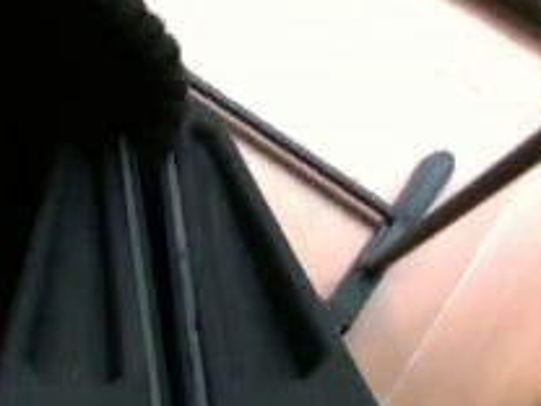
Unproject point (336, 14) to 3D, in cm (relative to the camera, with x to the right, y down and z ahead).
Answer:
(8.5, -25.8, 117.1)

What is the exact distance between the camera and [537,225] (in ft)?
3.806

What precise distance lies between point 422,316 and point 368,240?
0.363 feet

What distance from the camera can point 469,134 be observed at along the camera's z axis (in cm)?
116.9

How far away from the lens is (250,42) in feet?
3.735

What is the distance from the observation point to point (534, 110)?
1.198 metres

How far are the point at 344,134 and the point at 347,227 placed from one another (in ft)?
0.403

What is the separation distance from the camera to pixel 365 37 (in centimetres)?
117.2

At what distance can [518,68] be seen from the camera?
1203mm

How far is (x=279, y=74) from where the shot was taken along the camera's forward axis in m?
1.135

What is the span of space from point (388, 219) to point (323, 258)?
0.096m

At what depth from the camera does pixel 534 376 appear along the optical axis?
3.659ft

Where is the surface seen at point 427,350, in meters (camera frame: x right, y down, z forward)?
(0.182, 0.175, 1.096)

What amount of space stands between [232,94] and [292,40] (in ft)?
0.371

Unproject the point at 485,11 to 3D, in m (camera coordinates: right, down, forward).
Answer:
(0.282, -0.263, 1.215)

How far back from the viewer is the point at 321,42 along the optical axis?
3.798ft
